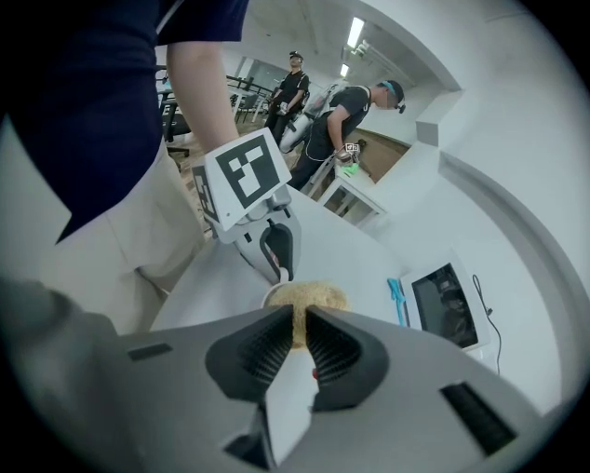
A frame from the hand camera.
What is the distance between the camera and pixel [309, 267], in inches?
12.8 in

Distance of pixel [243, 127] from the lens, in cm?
257.2 cm

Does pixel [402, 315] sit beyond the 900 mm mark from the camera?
No

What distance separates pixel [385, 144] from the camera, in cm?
192.4 cm

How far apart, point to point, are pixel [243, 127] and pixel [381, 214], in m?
3.306 m

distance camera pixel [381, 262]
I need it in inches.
19.9 in

